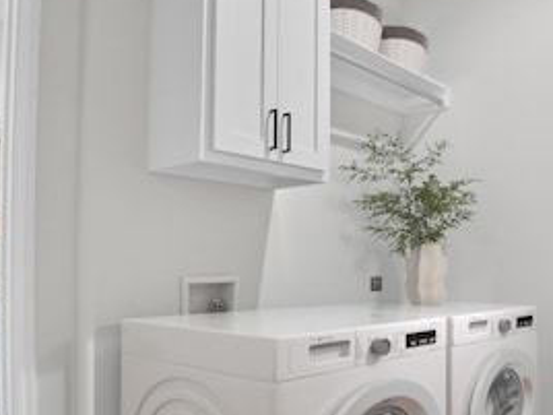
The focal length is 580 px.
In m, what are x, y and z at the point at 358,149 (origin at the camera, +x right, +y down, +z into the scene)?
(0.42, -0.28, 2.96)

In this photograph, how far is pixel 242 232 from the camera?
2343 millimetres

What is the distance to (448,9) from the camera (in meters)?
3.16

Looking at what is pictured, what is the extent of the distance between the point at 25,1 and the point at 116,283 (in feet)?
2.93

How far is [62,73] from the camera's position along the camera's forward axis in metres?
1.96

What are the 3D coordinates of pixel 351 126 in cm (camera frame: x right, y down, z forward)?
(39, -39, 294)

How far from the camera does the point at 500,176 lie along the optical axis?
9.28ft

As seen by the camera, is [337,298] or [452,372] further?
[337,298]

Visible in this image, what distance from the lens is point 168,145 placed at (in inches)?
77.6

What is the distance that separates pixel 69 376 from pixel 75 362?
0.16 ft

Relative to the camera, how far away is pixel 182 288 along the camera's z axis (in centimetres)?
209

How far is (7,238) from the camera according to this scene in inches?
71.8

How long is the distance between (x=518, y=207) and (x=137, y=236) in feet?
5.92

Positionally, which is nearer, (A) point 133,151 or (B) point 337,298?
(A) point 133,151

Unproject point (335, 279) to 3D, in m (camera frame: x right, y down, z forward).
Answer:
(0.29, 0.35, 2.73)

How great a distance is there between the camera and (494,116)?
289cm

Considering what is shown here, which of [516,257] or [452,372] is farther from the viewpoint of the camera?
[516,257]

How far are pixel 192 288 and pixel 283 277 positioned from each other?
1.60 feet

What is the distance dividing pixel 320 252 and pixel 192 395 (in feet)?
4.04

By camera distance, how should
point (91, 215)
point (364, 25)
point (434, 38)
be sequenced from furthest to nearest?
point (434, 38) > point (364, 25) > point (91, 215)

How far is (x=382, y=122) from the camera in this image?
314 centimetres

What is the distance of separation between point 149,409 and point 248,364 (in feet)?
1.58

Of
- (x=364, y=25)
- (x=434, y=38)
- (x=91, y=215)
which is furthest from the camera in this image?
(x=434, y=38)
